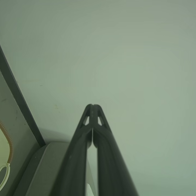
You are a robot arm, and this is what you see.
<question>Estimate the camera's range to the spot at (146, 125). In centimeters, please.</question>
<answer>approx. 67.0 cm</answer>
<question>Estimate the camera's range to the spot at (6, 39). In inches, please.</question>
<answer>approx. 19.9 in</answer>
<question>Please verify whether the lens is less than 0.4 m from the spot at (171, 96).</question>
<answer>no</answer>
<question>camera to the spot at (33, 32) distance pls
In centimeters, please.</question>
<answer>approx. 49.1 cm</answer>
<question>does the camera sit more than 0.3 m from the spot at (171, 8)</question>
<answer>yes</answer>
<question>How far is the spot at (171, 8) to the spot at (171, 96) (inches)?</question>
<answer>approx. 13.0 in</answer>
